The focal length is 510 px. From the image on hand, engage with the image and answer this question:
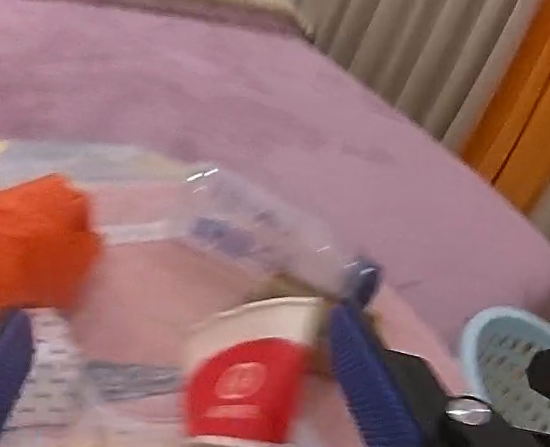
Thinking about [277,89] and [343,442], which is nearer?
[343,442]

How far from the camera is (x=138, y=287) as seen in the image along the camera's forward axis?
12.21 inches

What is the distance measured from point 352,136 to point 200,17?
750mm

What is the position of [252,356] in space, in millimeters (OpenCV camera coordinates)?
(-9, 60, 229)

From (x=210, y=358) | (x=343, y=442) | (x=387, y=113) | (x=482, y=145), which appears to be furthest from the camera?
(x=482, y=145)

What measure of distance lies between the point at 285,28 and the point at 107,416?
1.888m

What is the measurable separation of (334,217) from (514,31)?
143.5cm

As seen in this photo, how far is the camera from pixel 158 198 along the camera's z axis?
0.385 meters

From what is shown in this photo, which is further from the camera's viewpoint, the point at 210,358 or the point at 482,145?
the point at 482,145

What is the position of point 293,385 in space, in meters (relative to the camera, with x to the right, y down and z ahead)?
(0.010, 0.074, 0.228)

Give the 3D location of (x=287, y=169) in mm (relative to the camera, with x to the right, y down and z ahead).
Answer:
(24, -102, 971)

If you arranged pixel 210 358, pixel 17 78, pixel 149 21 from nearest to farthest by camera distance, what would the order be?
1. pixel 210 358
2. pixel 17 78
3. pixel 149 21

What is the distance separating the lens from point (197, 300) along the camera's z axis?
32.6 centimetres

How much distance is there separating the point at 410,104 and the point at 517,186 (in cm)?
61.4

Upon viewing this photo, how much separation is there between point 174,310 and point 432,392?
0.785 ft

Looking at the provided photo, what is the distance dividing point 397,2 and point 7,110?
1.941 meters

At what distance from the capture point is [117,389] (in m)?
0.251

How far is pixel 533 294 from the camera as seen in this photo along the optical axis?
1058 millimetres

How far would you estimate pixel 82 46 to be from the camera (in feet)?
3.508

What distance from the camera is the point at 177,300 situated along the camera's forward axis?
31.7cm

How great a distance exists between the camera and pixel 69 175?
36.5cm

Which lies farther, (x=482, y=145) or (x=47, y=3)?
(x=482, y=145)

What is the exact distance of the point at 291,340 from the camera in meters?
0.227
